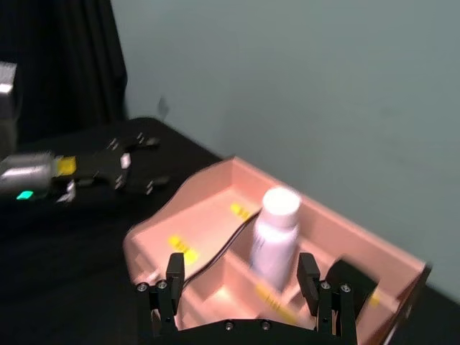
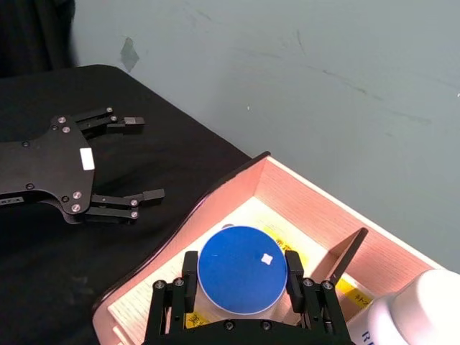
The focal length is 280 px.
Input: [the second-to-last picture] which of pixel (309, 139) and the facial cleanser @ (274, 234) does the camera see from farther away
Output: pixel (309, 139)
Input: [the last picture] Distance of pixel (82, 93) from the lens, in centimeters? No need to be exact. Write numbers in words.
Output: fifty-six centimetres
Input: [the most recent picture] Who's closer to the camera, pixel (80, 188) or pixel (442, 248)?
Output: pixel (80, 188)
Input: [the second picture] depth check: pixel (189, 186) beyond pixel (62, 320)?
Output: yep
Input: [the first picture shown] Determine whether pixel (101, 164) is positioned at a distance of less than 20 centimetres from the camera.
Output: nope
